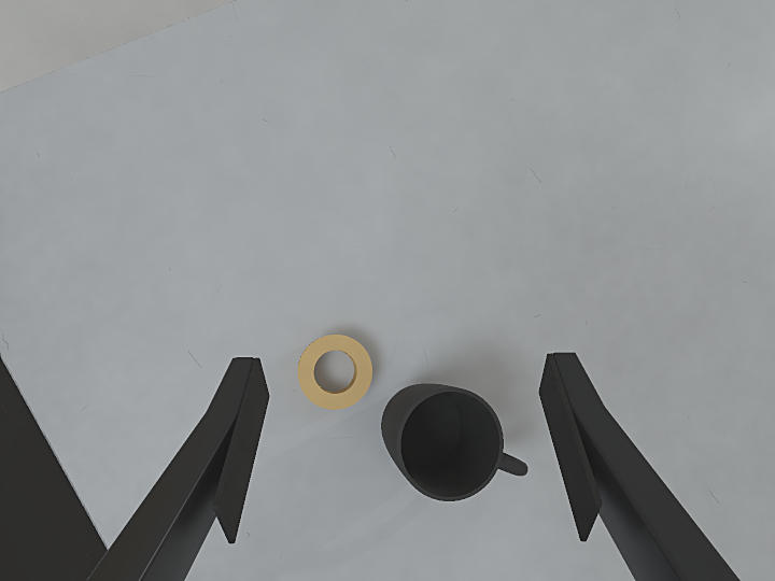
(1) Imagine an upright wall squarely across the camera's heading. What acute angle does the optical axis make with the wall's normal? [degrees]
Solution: approximately 78°
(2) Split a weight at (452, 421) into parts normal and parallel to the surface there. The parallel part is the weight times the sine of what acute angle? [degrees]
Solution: approximately 0°
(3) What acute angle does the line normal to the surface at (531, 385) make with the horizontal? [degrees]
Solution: approximately 90°
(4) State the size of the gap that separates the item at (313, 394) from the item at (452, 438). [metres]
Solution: approximately 0.020 meters
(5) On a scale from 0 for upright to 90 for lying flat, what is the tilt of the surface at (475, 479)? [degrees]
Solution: approximately 1°
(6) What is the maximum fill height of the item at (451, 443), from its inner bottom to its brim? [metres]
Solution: approximately 0.073 meters
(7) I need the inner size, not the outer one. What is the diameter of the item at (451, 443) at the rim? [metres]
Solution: approximately 0.066 meters
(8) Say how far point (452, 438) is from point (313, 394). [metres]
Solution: approximately 0.116 meters
